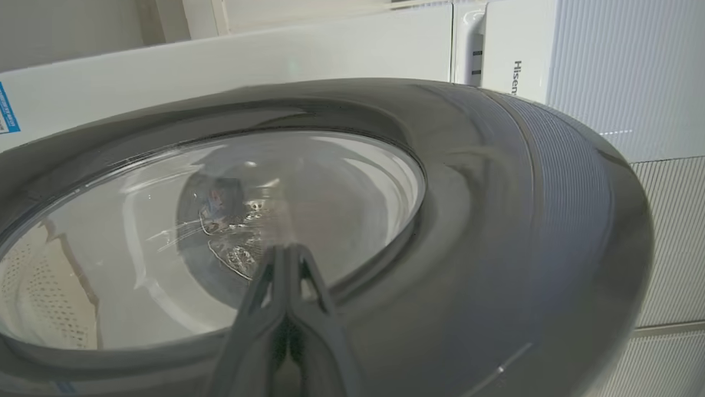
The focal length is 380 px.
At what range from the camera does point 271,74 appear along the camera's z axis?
16.37 inches

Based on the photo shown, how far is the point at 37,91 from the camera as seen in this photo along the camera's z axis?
410 millimetres

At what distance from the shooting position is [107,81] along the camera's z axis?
1.351 feet

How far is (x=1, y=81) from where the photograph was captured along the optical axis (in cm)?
39.9

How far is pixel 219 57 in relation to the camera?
408 millimetres

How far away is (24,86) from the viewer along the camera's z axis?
0.406 meters
